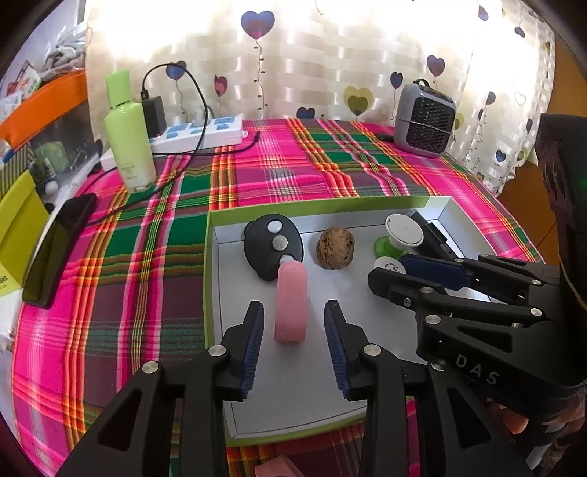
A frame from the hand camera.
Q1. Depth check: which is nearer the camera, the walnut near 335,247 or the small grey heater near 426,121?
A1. The walnut.

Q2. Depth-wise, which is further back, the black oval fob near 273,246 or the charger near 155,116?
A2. The charger.

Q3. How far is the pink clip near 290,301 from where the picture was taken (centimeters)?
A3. 12.4 centimeters.

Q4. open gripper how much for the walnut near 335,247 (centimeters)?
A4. 2.8 centimeters.

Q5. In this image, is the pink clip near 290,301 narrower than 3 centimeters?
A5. Yep.

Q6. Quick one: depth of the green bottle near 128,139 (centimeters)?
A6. 17.5 centimeters.

